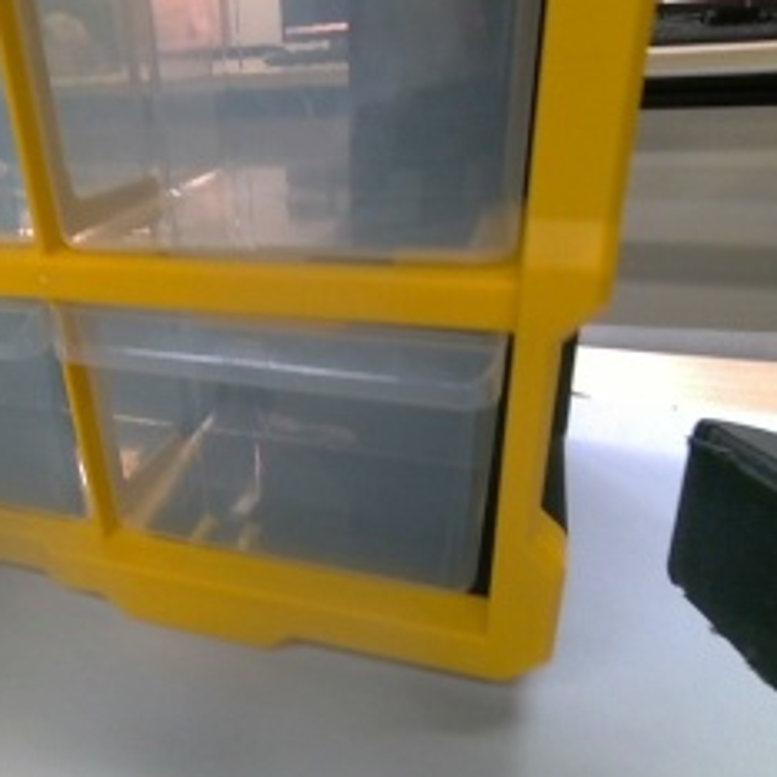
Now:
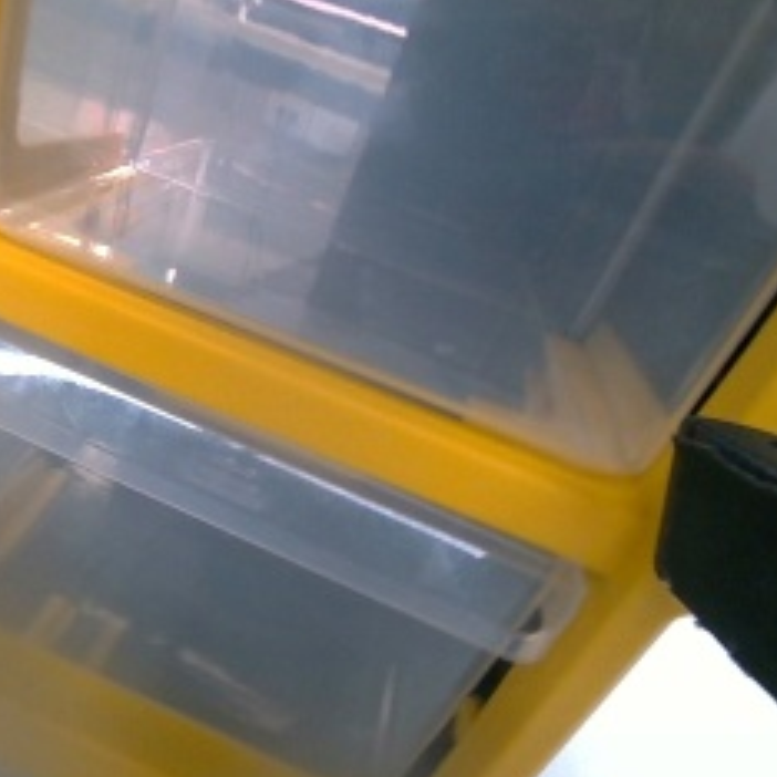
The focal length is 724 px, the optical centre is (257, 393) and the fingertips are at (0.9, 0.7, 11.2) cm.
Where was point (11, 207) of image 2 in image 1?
[83, 234]
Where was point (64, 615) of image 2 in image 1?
[212, 523]
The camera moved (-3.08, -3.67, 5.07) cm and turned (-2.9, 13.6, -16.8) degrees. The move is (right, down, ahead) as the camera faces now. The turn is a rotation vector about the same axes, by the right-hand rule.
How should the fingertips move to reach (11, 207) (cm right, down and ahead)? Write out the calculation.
Same point in image 1: (83, 234)
Lens distortion: small
Corrected for the turn = (83, 234) rotated by (2.9, -13.6, 16.8) degrees = (-48, 106)
Disparity in y = 106 - 207 = -101 px
Pixels from centre = 106 - 393 = -287 px
Depth = (focal length × move down - pixels from centre × move ahead) / disparity = (724 × (-3.67) - (-287) × 5.07) / (-101) = (-2657.08 - (-1455.09)) / (-101) = -1201.99 / (-101) = 11.9 cm
Right of the camera = (x - centre x) × depth / focal length = (11 - 257) × 11.9 / 724 = -4.0 cm
Down from the camera = (y - centre y) × depth / focal length = (207 - 393) × 11.9 / 724 = -3.1 cm
Offset = (right, down, depth) - fingertips = (-4.0, -3.1, 11.9) - (0.9, 0.7, 11.2) = (-4.9, -3.8, 0.7) cm
Between the fingers? no
